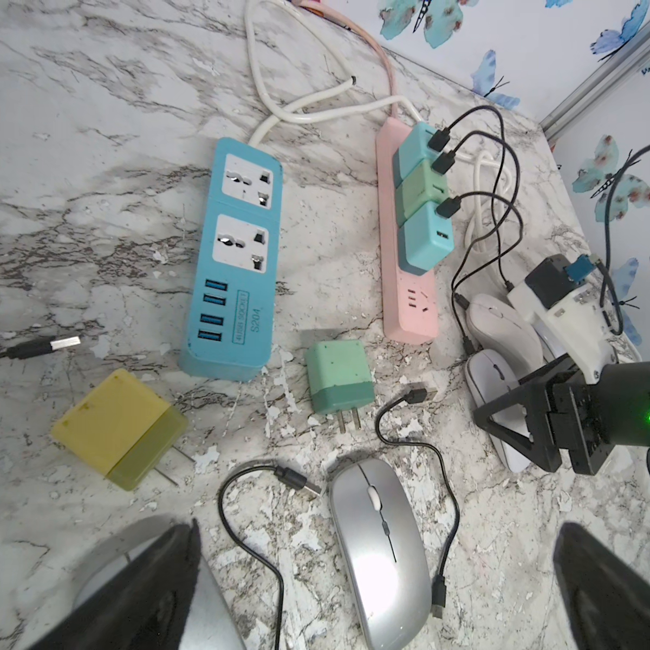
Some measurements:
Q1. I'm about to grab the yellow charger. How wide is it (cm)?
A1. 4.5 centimeters.

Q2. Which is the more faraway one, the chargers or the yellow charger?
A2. The chargers.

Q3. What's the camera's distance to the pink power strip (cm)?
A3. 31.1 centimeters.

